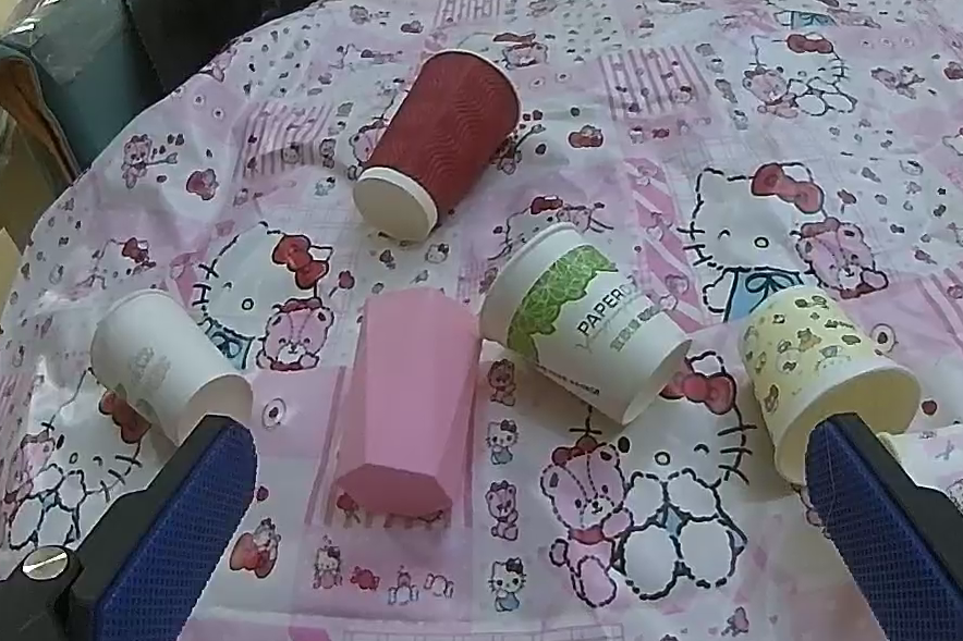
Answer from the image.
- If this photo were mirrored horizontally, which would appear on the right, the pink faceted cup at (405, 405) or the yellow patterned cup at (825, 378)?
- the pink faceted cup
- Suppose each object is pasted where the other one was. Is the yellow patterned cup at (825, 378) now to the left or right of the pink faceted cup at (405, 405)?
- left
